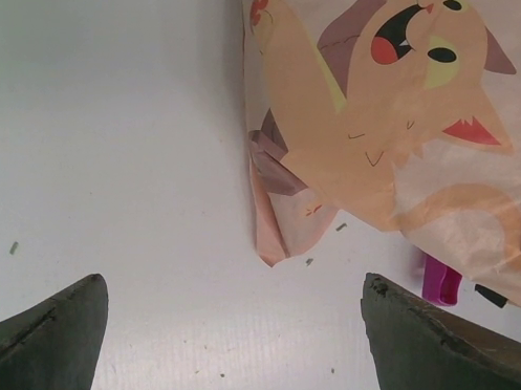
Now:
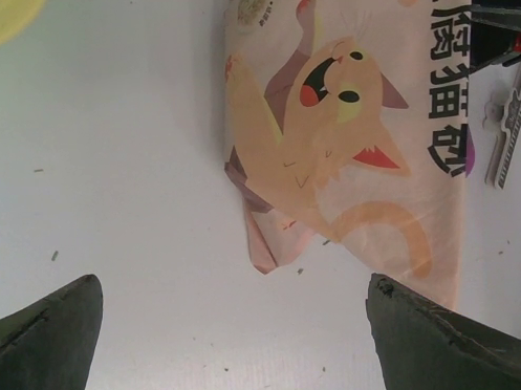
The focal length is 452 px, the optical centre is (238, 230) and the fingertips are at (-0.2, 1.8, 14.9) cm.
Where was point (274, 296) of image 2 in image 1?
[279, 290]
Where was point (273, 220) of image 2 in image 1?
[296, 205]
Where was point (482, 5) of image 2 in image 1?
out of view
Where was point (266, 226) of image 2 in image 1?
[286, 212]
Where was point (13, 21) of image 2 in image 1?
out of view
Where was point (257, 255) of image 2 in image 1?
[264, 244]
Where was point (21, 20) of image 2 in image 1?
out of view
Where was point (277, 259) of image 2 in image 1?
[289, 249]
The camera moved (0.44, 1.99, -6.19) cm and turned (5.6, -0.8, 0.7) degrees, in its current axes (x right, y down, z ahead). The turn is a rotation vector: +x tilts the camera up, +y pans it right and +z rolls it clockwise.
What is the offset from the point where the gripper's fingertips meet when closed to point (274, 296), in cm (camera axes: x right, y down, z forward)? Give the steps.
Match in image 1: (279, 290)
Lens distortion: small
Without the rotation = (279, 290) rotated by (-5.6, 0.8, -0.7) degrees = (287, 335)
Shift in y = 335 - 296 = 39 px
Pixels from centre = 335 - 230 = 105 px
Depth = (focal length × move down - pixels from centre × move ahead) / shift = (452 × 1.99 - 105 × (-6.19)) / 39 = (899.48 - (-649.95)) / 39 = 1549.43 / 39 = 39.7 cm
Right of the camera = (x - centre x) × depth / focal length = (274 - 238) × 39.7 / 452 = 3.2 cm
Down from the camera = (y - centre y) × depth / focal length = (296 - 230) × 39.7 / 452 = 5.8 cm
From the fingertips = (right, down, depth) - fingertips = (3.2, 5.8, 39.7) - (-0.2, 1.8, 14.9) = (3.4, 4.0, 24.8) cm
Between the fingers? no
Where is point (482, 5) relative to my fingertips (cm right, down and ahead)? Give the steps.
Match in image 1: out of view, so can't triangulate
Depth by eye ≈ 25.9 cm
Right of the camera ≈ 14.2 cm
Down from the camera ≈ -13.0 cm
From the fingertips = (right, down, depth) - fingertips = (14.2, -13.0, 25.9) - (-0.2, 1.8, 14.9) = (14.4, -14.8, 11.0) cm
Between the fingers? no
